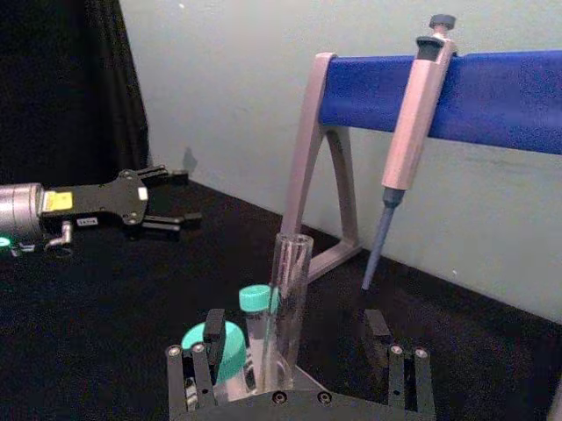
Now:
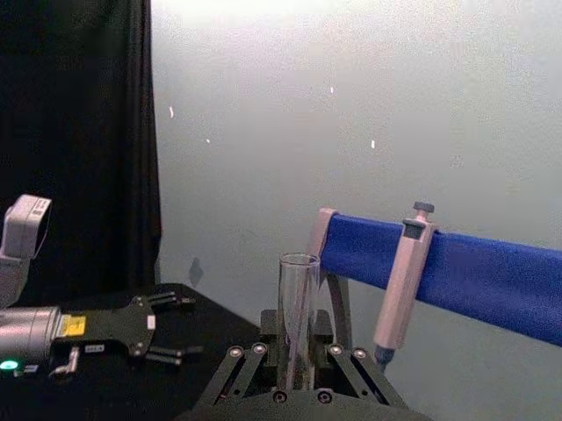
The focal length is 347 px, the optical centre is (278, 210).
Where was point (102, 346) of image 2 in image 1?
[94, 219]
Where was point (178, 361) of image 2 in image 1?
[177, 228]
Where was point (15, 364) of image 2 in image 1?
[7, 241]
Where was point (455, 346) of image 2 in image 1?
[463, 196]
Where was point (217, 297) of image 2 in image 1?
[214, 184]
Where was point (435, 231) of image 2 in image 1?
[454, 54]
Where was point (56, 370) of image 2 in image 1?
[51, 243]
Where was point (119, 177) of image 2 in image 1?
[90, 66]
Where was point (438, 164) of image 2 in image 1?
out of view
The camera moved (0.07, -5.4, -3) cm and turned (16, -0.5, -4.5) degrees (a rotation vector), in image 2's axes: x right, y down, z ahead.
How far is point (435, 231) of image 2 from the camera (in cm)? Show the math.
In image 1: (454, 54)
Lens distortion: small
With the camera's turn undone = (454, 54) rotated by (-16, 0.5, 4.5) degrees = (452, 172)
Shift in y = 172 - 231 = -59 px
Pixels from centre = 172 - 210 = -38 px
Depth = (focal length · move down - pixels from centre · move ahead) / shift = (347 · (-5.4) - (-38) · (-3)) / (-59) = (-1873.8 - 114) / (-59) = -1987.8 / (-59) = 33.7 cm
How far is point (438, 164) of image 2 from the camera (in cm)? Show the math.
In image 1: out of view, so can't triangulate
Estimated depth ≈ 42.6 cm
